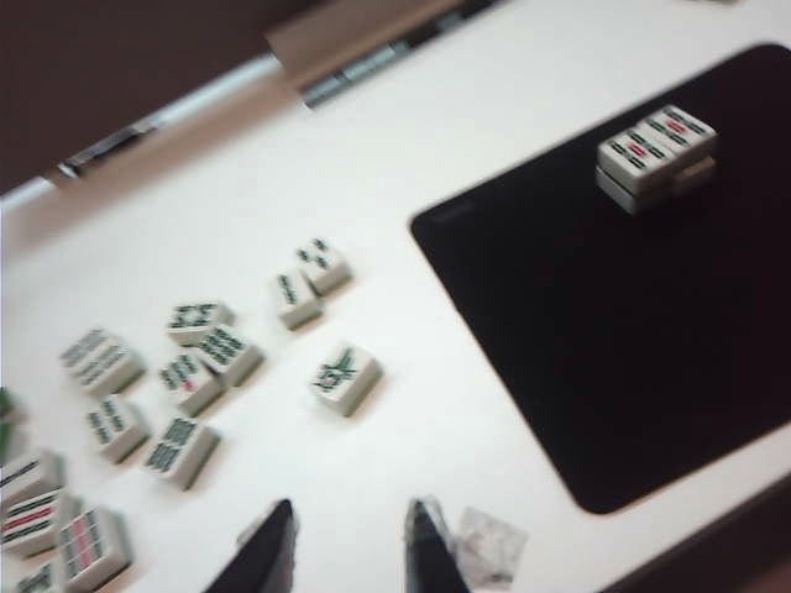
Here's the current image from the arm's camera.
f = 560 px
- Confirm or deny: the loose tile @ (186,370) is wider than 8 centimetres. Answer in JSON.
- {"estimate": false}
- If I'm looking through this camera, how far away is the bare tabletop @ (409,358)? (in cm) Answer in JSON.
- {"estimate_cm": 40.3}
